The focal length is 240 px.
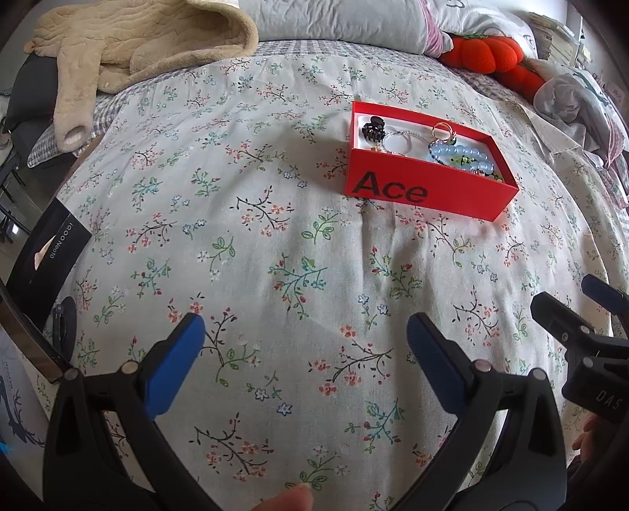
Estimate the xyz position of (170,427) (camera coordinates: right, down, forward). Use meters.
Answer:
(-0.095, 0.128, 0.118)

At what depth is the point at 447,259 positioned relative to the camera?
0.610 ft

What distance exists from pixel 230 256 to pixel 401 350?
0.503 ft

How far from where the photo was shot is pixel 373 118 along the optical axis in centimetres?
21.0

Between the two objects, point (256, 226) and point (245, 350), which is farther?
point (256, 226)

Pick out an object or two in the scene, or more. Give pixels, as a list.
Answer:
- black box [47,247]
- blue bead bracelet [459,155]
- thin silver chain [398,138]

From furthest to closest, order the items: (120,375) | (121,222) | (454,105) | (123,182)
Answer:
1. (454,105)
2. (123,182)
3. (121,222)
4. (120,375)

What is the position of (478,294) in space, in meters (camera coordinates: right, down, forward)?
(0.152, 0.041, 0.168)

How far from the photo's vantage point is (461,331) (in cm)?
15.1

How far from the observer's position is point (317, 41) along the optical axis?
1.661ft

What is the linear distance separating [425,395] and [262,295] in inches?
5.69

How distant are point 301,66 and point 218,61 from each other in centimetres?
16.8

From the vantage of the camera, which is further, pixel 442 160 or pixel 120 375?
pixel 442 160

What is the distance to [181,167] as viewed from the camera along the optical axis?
254 millimetres

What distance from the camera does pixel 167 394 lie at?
64 millimetres

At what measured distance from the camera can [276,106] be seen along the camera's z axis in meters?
0.349

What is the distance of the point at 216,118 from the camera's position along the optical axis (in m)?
0.324

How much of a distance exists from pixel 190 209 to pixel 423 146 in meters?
0.247
